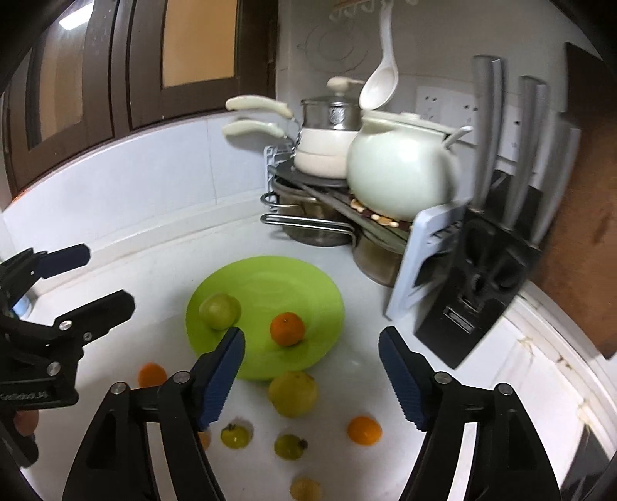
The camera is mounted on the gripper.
Sweeping a sheet leftward across the whole view, which ends up covered last: the orange seen at x=288, y=329 or the black knife block seen at x=459, y=319? The orange.
Starting at the orange seen at x=288, y=329 and applying the offset to the black knife block seen at x=459, y=319 twice, on which side of the black knife block seen at x=459, y=319 do you land, right or left? Right.
